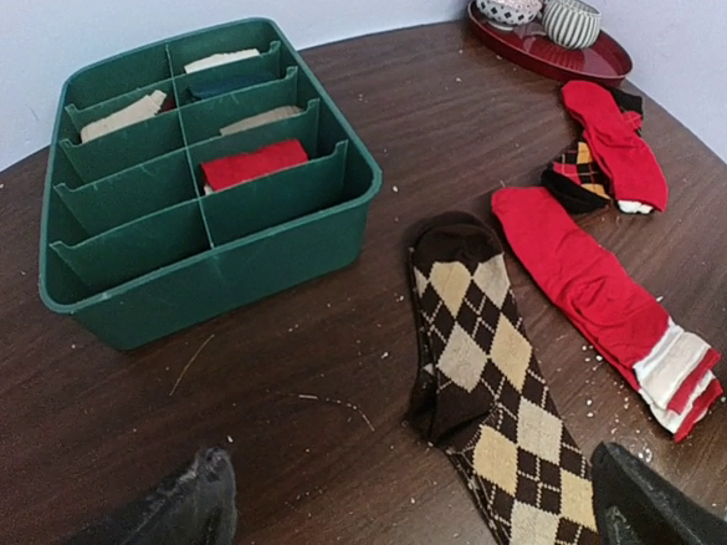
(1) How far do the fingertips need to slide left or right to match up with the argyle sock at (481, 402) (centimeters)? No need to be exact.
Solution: right: 4 centimeters
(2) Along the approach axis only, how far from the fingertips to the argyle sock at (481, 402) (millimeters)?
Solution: 135 millimeters
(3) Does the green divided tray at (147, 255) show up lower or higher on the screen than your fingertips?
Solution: higher
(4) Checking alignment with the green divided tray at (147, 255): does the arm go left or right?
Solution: left
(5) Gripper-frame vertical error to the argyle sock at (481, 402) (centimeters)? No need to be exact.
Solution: down: 11 centimeters
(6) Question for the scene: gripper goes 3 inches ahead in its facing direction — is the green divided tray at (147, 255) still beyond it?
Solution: yes
